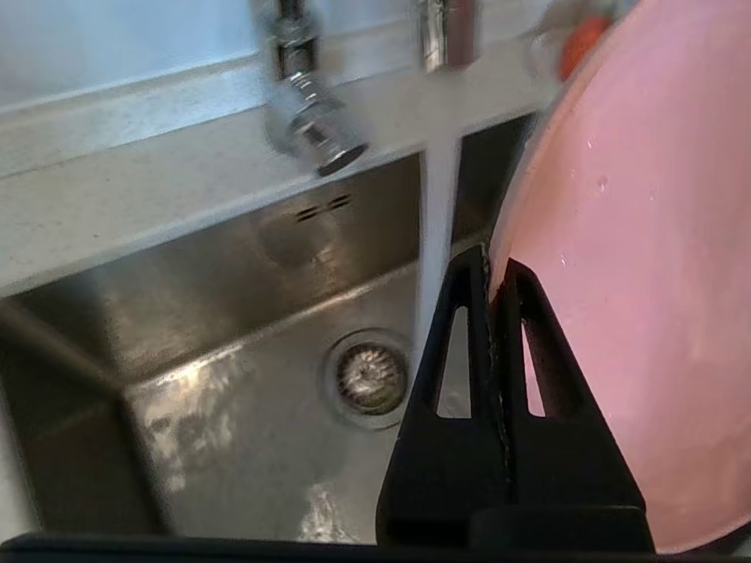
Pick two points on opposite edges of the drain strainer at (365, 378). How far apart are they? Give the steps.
Actual span ~ 11.6 cm
Opposite edges: (365, 329), (365, 426)
Span in the image = 426 - 329 = 97 px
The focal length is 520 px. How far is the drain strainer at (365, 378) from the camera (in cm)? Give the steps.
Distance from the camera = focal length * actual span / span in the image = 520 * 11.6 / 97 = 62.2 cm
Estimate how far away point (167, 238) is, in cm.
39.5
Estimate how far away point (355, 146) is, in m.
0.371
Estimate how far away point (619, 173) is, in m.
0.157
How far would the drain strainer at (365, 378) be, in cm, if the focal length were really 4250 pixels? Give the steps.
Distance from the camera = focal length * actual span / span in the image = 4250 * 11.6 / 97 = 508.2 cm
